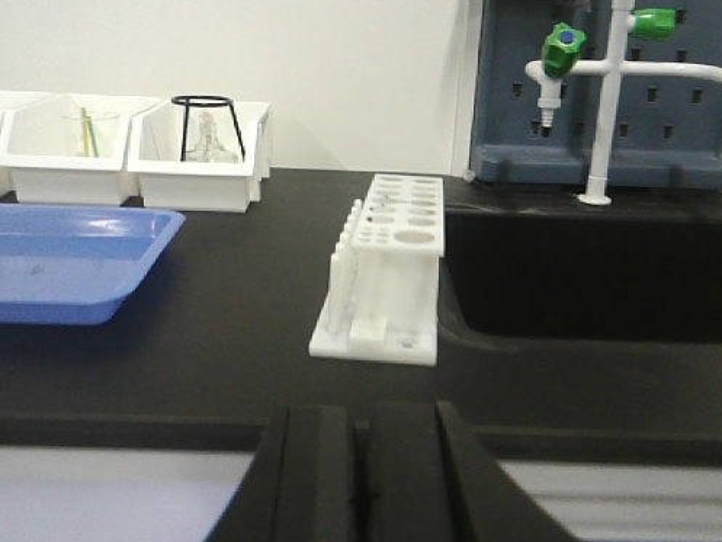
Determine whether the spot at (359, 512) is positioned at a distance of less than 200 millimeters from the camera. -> Yep
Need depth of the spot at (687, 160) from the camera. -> 1075 millimeters
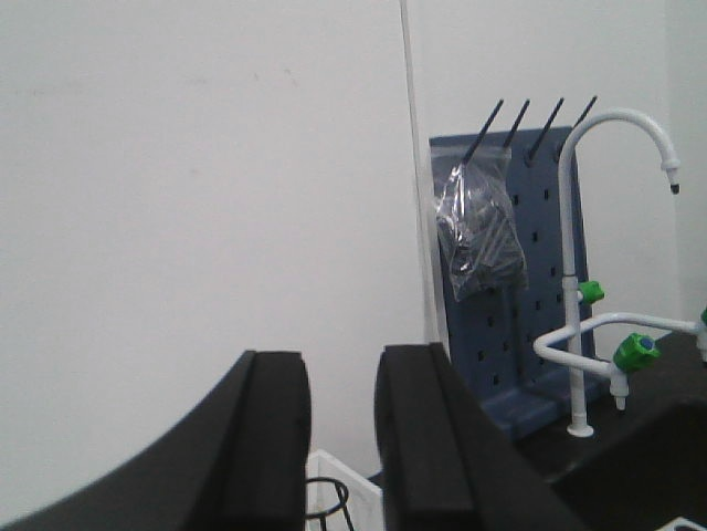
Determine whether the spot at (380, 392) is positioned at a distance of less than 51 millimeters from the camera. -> Nope
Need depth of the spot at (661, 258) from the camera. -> 1385 millimeters
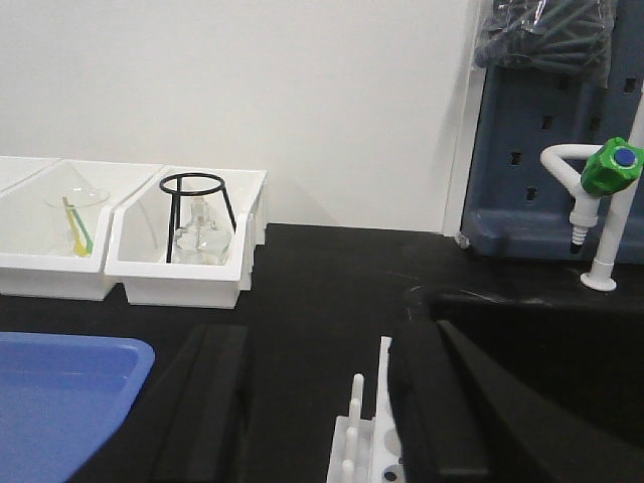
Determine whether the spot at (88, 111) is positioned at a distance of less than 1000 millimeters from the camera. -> Yep
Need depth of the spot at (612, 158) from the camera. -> 432 millimeters
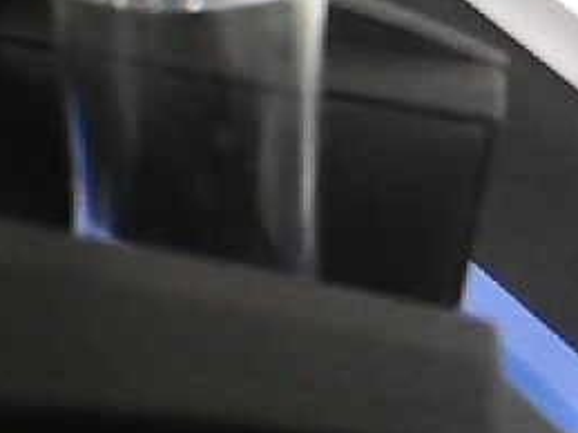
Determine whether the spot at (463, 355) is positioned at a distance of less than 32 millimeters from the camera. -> Nope
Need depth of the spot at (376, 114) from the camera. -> 93 millimeters
